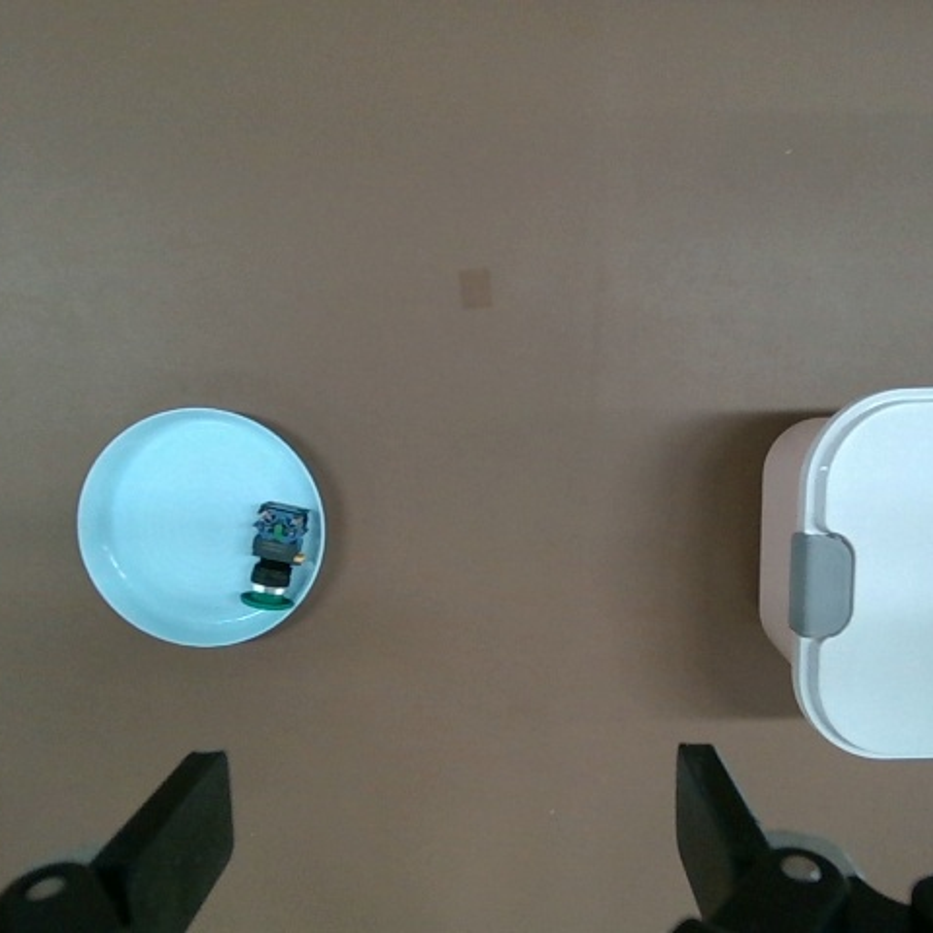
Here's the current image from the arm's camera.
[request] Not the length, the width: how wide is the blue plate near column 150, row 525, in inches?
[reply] 7.3 in
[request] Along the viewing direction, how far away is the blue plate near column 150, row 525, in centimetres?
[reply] 58.2 cm
